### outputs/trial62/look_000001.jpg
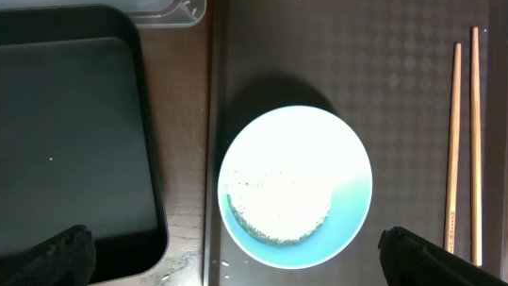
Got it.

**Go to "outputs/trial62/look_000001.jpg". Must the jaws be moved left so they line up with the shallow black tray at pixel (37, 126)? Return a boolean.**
true

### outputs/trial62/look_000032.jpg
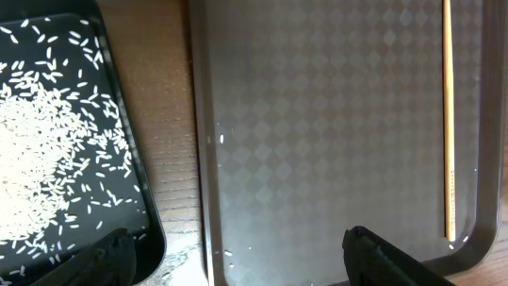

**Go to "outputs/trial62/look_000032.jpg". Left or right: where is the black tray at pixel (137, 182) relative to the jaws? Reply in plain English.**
Left.

